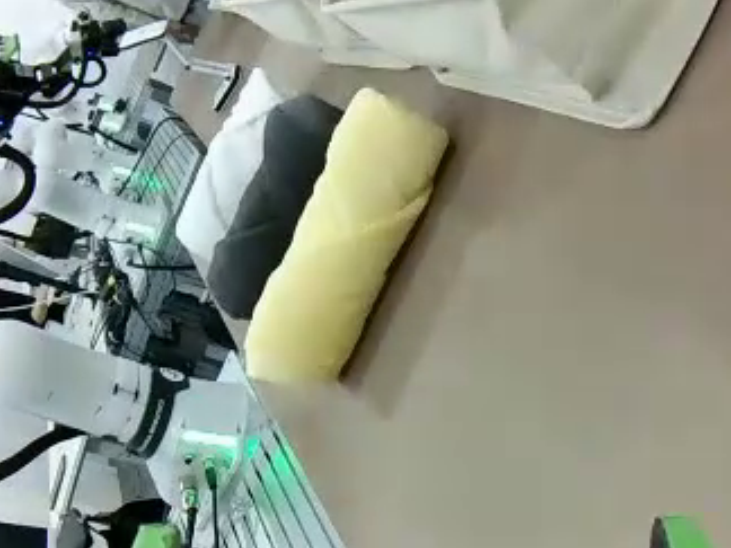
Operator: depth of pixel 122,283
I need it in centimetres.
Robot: 225.9 centimetres from the camera.
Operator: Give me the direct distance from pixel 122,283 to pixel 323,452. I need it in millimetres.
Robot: approx 1791 millimetres
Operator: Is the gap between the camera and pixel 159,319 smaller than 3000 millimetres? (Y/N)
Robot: Y
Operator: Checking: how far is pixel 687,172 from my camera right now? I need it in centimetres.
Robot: Looks like 37.6 centimetres.
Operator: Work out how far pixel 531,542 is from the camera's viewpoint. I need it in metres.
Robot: Around 0.381 metres.
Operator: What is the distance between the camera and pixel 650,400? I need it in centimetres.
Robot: 34.9 centimetres from the camera.
